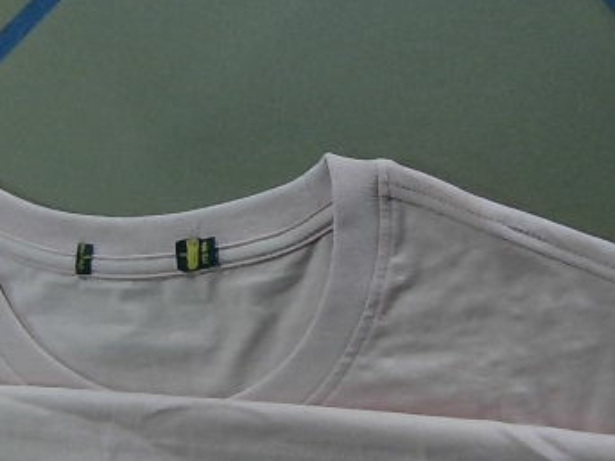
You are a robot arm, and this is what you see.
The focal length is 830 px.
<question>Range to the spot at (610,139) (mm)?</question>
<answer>271mm</answer>
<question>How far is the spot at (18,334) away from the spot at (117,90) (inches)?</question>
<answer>4.2in</answer>
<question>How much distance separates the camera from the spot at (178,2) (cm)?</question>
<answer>33.0cm</answer>
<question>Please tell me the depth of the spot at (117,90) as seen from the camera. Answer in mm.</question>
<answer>338mm</answer>
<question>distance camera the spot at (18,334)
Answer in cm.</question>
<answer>34.8cm</answer>
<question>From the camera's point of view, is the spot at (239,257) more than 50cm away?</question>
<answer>no</answer>
